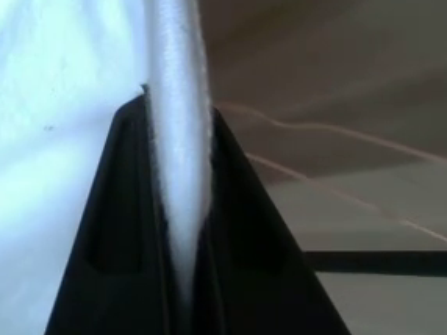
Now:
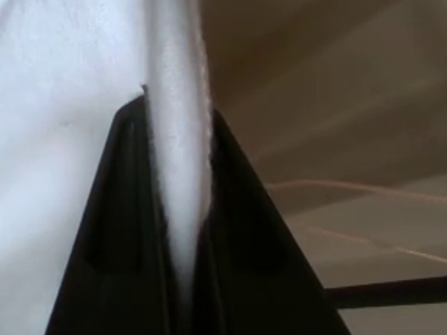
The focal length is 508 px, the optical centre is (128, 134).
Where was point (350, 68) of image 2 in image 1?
[385, 28]
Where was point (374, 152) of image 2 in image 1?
[396, 120]
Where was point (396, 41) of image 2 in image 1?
[439, 3]
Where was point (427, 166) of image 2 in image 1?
out of view
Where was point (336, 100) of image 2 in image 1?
[365, 62]
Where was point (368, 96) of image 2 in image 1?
[399, 60]
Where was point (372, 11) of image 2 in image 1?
out of view
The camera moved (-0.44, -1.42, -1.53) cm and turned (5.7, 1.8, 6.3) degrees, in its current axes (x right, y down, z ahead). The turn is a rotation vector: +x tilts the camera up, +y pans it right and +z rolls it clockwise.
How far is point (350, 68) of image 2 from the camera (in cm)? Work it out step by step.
Same point in image 1: (385, 28)
Lens distortion: small
With the camera's turn undone = (385, 28) rotated by (-5.7, -1.8, -6.3) degrees = (351, 55)
Disparity in y = 55 - 68 = -13 px
Pixels from centre = 55 - 134 = -79 px
Depth = (focal length * move down - pixels from centre * move ahead) / disparity = (508 * (-1.42) - (-79) * (-1.53)) / (-13) = (-721.36 - 120.87) / (-13) = -842.23 / (-13) = 64.8 cm
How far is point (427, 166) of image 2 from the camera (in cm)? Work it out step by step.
Same point in image 1: out of view, so can't triangulate
Estimated depth ~ 60.1 cm
